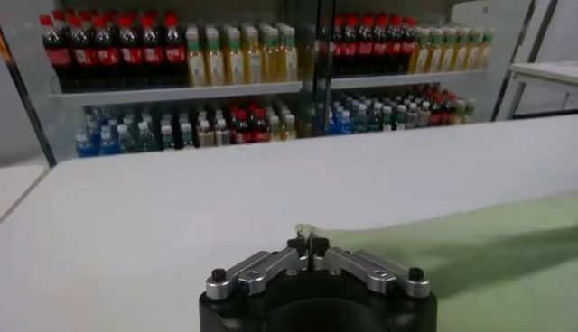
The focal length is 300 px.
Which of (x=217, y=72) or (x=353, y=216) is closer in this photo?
(x=353, y=216)

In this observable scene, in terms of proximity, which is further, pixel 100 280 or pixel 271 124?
pixel 271 124

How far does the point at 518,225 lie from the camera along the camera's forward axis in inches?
13.65

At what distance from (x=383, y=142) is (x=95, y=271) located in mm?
463

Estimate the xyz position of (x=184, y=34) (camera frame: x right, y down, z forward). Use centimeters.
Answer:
(-37.8, -49.2, 107.3)

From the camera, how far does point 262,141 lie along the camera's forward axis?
1.279 metres

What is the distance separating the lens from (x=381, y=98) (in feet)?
5.157

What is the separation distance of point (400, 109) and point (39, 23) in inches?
56.84

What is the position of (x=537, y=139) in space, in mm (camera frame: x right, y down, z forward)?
(488, -62, 579)

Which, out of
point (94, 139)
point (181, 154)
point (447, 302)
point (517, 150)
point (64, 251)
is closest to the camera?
point (447, 302)

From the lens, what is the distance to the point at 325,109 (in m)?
1.216

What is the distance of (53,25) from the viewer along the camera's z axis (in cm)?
94.4

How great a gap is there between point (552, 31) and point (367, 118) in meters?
2.086

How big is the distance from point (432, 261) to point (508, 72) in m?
1.523

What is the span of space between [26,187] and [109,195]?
0.115 m

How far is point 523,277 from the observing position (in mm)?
282

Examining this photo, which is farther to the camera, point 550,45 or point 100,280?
point 550,45

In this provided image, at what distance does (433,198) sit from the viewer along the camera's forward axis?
0.399 m

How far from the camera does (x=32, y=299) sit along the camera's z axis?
0.251m

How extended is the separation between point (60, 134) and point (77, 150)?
0.076m

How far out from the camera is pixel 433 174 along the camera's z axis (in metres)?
0.452

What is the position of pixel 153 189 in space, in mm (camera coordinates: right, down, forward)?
(-180, 25, 393)

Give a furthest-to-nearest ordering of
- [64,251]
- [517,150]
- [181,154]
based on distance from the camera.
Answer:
[517,150], [181,154], [64,251]
